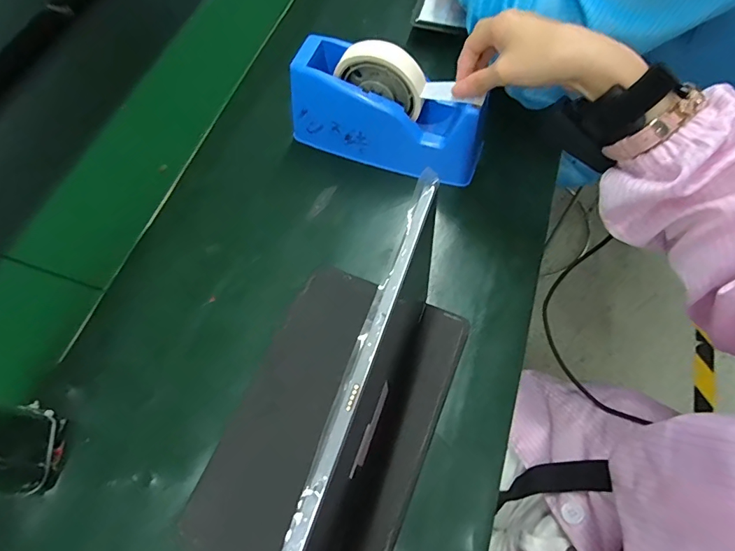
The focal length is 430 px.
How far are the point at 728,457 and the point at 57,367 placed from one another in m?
0.48

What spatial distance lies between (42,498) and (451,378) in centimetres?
34.0

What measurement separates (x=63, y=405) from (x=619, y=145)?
1.615 feet

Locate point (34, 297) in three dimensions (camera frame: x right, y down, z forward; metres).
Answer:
(-0.318, 0.021, 0.410)

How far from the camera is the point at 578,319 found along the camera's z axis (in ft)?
3.75

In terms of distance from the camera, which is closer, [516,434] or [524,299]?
[524,299]

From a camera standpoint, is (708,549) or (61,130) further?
(61,130)

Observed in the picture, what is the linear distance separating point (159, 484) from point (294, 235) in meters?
0.24

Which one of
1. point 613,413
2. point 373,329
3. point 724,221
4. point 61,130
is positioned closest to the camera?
point 373,329

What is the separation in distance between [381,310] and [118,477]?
11.16 inches

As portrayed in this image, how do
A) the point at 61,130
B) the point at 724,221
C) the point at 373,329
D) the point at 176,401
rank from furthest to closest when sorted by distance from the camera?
the point at 61,130
the point at 176,401
the point at 724,221
the point at 373,329

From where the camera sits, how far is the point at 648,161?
1.025 feet

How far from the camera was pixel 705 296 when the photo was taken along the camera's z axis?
0.33 m

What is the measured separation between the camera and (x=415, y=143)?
421 millimetres

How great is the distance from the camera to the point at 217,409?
0.36 metres

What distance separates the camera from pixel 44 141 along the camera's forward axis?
1.787 feet

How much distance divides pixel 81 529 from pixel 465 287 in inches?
14.60

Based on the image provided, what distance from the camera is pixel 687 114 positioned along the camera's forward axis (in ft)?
0.97

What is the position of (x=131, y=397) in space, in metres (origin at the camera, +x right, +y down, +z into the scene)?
(-0.202, 0.105, 0.368)

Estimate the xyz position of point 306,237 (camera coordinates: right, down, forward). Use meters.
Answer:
(-0.061, -0.038, 0.431)

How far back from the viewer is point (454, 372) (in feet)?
1.23

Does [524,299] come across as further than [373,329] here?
Yes

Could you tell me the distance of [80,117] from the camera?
57.9cm
